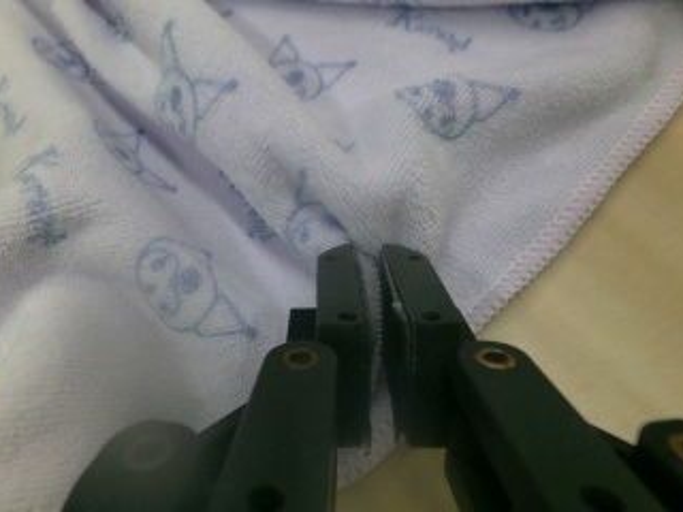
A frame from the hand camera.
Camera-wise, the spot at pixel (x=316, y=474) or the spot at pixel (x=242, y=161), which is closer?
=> The spot at pixel (x=316, y=474) is nearer.
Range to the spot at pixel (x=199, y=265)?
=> Depth: 115 millimeters.
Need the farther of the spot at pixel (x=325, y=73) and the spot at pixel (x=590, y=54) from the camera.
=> Probably the spot at pixel (x=325, y=73).
